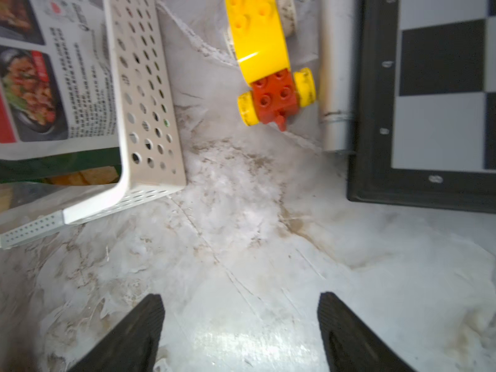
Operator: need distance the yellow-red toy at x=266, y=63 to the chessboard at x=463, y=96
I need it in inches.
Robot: 4.5 inches
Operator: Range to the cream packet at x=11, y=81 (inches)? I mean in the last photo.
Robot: 4.0 inches
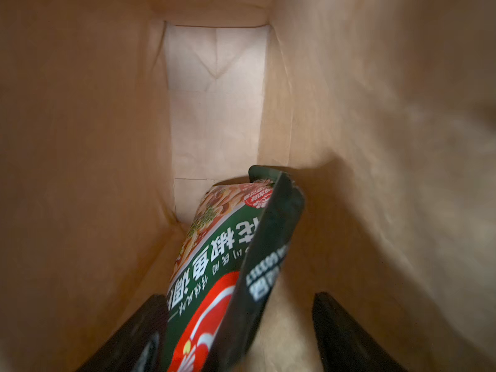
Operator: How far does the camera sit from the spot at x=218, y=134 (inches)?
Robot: 9.7 inches
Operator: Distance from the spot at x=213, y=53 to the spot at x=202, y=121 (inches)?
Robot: 2.6 inches
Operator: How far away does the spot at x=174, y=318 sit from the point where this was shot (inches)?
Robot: 4.5 inches
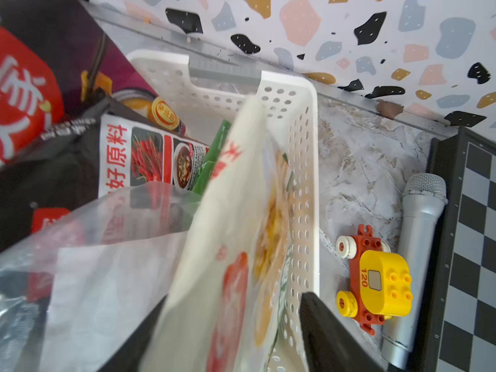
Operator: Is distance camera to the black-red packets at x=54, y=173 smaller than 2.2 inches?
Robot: no
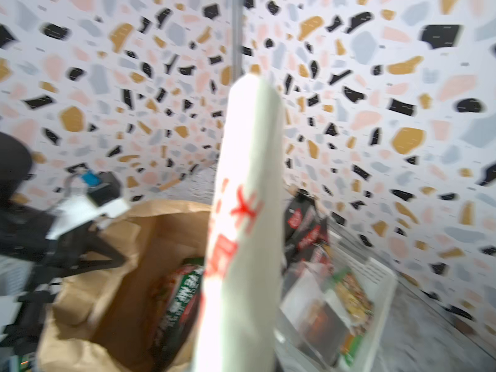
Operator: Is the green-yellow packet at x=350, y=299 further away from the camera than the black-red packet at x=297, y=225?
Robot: yes
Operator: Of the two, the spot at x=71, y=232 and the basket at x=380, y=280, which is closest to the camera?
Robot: the spot at x=71, y=232
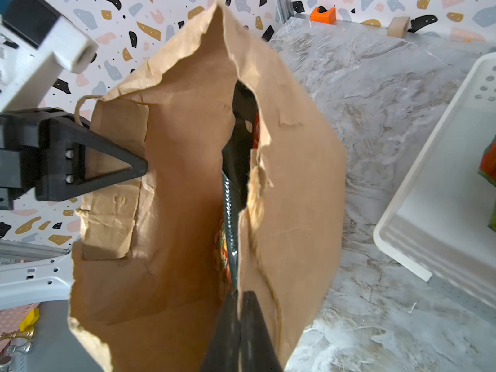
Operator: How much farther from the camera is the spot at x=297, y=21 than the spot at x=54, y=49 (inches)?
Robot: 18.6 inches
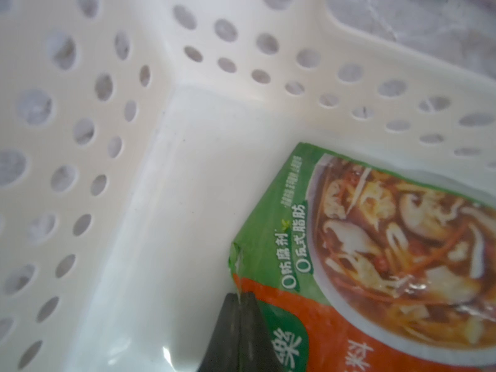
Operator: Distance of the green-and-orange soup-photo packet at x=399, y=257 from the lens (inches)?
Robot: 3.7 inches
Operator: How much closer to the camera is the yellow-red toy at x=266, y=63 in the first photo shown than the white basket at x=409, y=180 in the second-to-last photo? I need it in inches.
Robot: 5.2 inches
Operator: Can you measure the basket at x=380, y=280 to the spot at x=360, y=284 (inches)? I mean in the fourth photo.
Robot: 1.9 inches
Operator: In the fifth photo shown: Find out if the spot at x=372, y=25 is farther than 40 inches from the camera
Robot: no
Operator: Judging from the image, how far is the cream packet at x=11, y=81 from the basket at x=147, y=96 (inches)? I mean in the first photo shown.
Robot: 3.4 inches
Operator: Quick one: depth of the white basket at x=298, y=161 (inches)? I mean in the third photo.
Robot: 10.0 inches
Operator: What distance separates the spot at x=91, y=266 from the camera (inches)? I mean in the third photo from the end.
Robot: 11.2 inches
